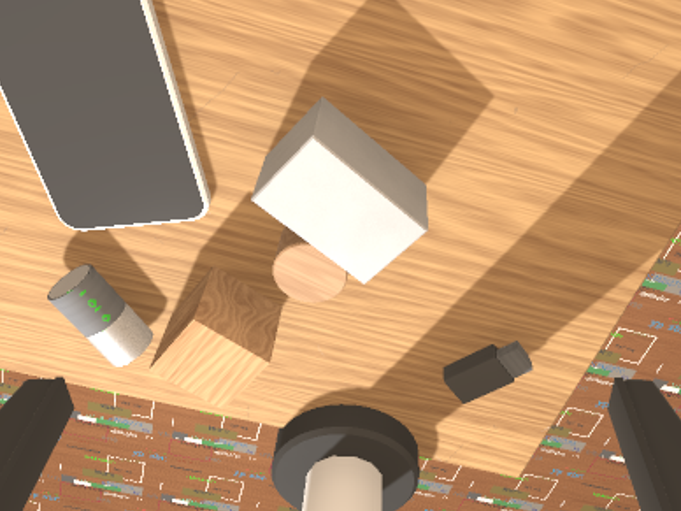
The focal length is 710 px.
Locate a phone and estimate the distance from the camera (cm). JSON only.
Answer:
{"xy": [71, 35], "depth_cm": 29.6}

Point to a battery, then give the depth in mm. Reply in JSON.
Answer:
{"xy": [100, 315], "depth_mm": 363}

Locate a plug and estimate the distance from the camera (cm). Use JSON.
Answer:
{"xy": [487, 371], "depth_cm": 38.0}

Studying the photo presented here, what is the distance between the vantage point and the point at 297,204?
29.6 cm

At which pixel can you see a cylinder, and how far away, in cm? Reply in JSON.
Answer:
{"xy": [306, 271], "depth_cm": 33.4}

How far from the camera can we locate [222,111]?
31.9cm

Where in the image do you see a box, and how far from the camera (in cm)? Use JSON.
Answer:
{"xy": [343, 192], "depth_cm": 29.1}

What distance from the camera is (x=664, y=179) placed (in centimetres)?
32.0

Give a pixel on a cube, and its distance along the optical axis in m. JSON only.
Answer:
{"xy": [218, 339], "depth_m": 0.340}

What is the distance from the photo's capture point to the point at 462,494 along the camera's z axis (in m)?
1.577

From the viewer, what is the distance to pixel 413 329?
38.3 centimetres

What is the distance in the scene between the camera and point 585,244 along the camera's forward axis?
0.344 m
